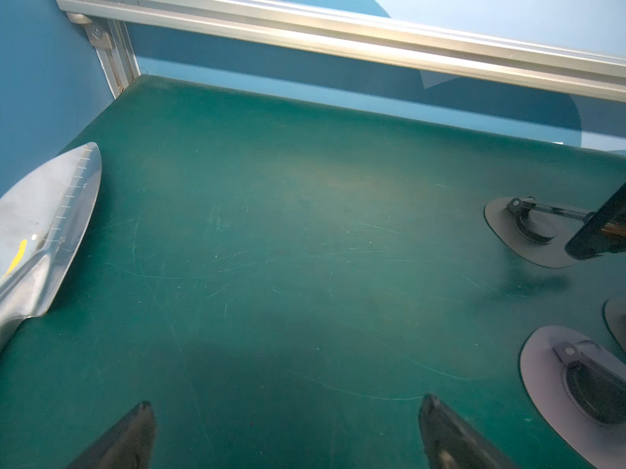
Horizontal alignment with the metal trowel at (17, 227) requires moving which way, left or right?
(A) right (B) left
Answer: (B) left
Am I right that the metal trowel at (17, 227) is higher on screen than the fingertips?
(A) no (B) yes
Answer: (B) yes
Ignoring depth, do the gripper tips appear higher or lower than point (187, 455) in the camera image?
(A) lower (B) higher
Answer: (B) higher
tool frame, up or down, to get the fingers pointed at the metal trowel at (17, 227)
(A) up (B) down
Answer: (A) up
